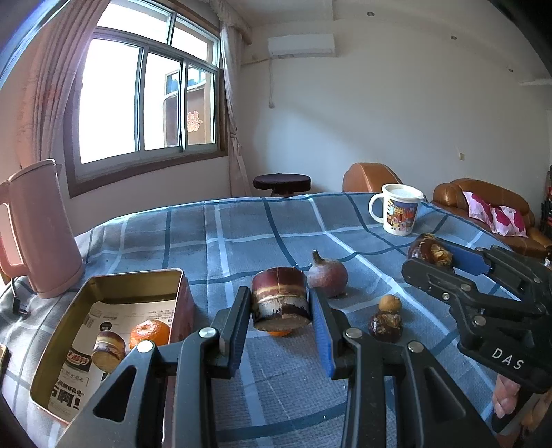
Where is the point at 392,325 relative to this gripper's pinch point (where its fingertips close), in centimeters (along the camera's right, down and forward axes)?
(11.1, 5.1, 4.1)

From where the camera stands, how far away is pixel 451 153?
1.84 meters

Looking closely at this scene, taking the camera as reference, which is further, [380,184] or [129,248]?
[380,184]

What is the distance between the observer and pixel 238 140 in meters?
2.29

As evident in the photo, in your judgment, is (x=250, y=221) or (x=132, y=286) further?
(x=250, y=221)

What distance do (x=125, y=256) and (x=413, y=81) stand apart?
9.845 feet

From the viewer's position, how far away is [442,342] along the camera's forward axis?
152mm

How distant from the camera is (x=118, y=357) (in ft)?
0.41

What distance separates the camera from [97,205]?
2.748 ft

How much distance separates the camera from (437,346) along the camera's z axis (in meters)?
0.15

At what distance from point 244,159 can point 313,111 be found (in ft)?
3.46

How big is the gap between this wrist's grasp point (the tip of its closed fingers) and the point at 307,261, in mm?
204

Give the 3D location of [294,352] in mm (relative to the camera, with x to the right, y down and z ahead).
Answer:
(16, 106, 176)

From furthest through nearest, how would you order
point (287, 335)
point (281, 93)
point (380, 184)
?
point (281, 93) > point (380, 184) > point (287, 335)

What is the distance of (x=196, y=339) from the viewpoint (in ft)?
0.23

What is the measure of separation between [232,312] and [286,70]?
277.9 centimetres

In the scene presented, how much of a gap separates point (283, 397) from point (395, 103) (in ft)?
9.05

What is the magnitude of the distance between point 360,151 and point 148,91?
7.353 ft

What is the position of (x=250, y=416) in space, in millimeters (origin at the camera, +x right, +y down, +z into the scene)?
(-20, 134, 115)

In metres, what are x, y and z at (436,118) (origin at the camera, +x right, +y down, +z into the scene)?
(1.942, -1.458, 1.725)

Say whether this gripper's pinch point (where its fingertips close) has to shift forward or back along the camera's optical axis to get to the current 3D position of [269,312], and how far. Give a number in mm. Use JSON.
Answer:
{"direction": "back", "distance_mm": 28}

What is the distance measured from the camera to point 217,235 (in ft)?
1.24

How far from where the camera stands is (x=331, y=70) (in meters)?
1.85

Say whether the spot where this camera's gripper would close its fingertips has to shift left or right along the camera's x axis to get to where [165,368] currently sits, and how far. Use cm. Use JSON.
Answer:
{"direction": "left", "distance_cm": 4.2}

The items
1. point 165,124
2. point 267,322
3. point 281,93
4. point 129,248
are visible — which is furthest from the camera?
point 281,93

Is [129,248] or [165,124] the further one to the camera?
[165,124]

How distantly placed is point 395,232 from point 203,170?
1.87 m
